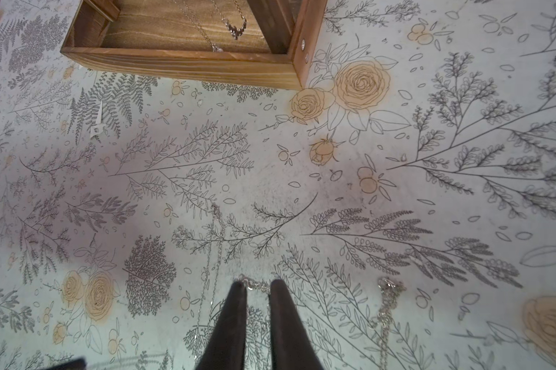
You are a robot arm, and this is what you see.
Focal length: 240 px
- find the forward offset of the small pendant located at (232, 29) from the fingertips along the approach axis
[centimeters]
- About 19.5 centimeters.
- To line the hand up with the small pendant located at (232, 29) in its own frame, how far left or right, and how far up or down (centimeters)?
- Left 2.5 centimeters / up 8.9 centimeters.
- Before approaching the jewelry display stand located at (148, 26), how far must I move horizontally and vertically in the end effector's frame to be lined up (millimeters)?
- Left 129 millimeters / up 93 millimeters.
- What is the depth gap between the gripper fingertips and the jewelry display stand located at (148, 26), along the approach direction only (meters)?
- About 0.254 meters.
